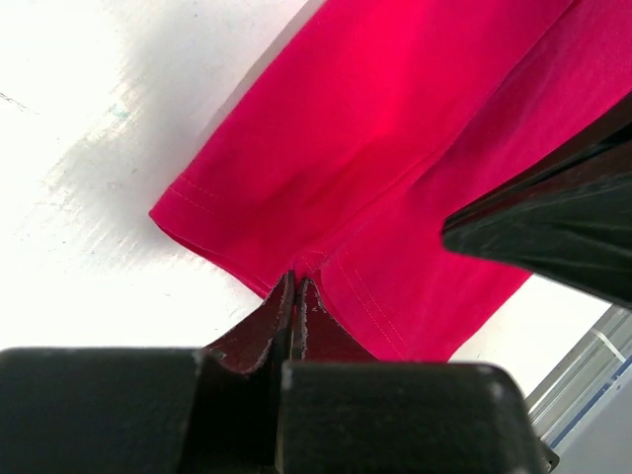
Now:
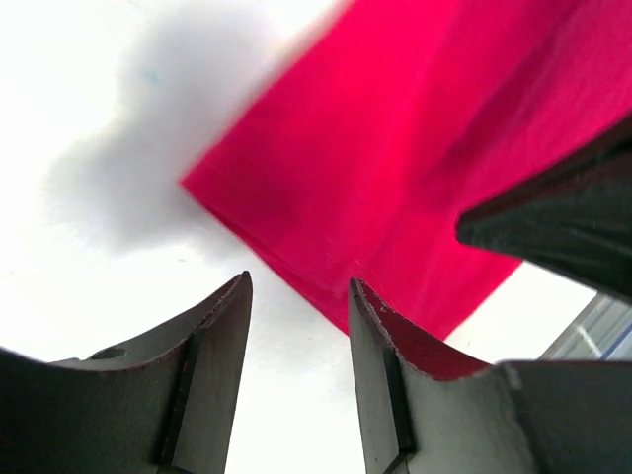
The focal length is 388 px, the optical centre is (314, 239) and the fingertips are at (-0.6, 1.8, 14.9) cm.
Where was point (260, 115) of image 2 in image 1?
[230, 129]
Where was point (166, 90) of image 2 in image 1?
[132, 124]
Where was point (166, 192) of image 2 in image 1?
[140, 227]
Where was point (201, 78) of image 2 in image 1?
[168, 109]
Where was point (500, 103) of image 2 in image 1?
[500, 106]
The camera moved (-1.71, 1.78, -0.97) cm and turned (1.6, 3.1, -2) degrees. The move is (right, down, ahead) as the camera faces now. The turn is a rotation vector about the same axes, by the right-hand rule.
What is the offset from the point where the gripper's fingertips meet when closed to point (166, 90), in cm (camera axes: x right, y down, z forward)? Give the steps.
Same point in image 1: (132, 124)
Lens distortion: small
Without the rotation = (132, 124) rotated by (-1.6, -3.1, 2) degrees = (111, 126)
Disparity in x = 111 − 166 = -55 px
Pixels from centre = 111 − 314 = -203 px
Depth = (focal length × move right − pixels from centre × move ahead) ÷ disparity = (388 × (-1.71) − (-203) × (-0.97)) ÷ (-55) = (-663.48 − 196.91) ÷ (-55) = -860.39 ÷ (-55) = 15.6 cm
Right of the camera = (x − centre x) × depth ÷ focal length = (166 − 314) × 15.6 ÷ 388 = -6.0 cm
Down from the camera = (y − centre y) × depth ÷ focal length = (90 − 239) × 15.6 ÷ 388 = -6.0 cm
From the fingertips = (right, down, depth) − fingertips = (-6.0, -6.0, 15.6) − (-0.6, 1.8, 14.9) = (-5.4, -7.8, 0.7) cm
Would closing now pinch that exact spot? no
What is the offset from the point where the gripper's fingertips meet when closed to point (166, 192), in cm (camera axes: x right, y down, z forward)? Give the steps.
Same point in image 1: (140, 227)
Lens distortion: small
Without the rotation = (140, 227) rotated by (-1.6, -3.1, 2) degrees = (115, 231)
Disparity in x = 115 − 166 = -51 px
Pixels from centre = 115 − 314 = -199 px
Depth = (focal length × move right − pixels from centre × move ahead) ÷ disparity = (388 × (-1.71) − (-199) × (-0.97)) ÷ (-51) = (-663.48 − 193.03) ÷ (-51) = -856.51 ÷ (-51) = 16.8 cm
Right of the camera = (x − centre x) × depth ÷ focal length = (166 − 314) × 16.8 ÷ 388 = -6.4 cm
Down from the camera = (y − centre y) × depth ÷ focal length = (192 − 239) × 16.8 ÷ 388 = -2.0 cm
From the fingertips = (right, down, depth) − fingertips = (-6.4, -2.0, 16.8) − (-0.6, 1.8, 14.9) = (-5.8, -3.8, 1.9) cm
Would closing now pinch that exact spot? no
